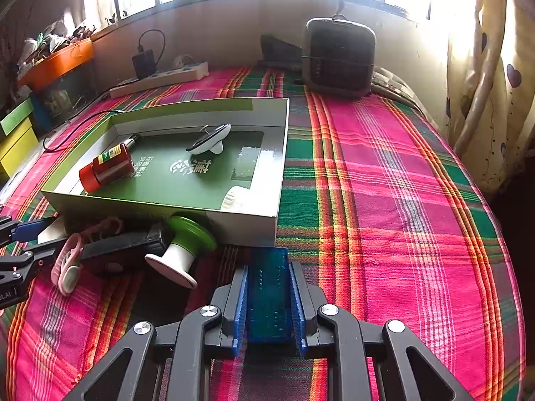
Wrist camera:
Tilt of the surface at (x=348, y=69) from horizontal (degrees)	86 degrees
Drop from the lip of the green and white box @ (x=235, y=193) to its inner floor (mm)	33 mm
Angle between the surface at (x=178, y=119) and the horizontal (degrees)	78 degrees
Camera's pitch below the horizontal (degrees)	48 degrees
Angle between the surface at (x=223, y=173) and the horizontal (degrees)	2 degrees
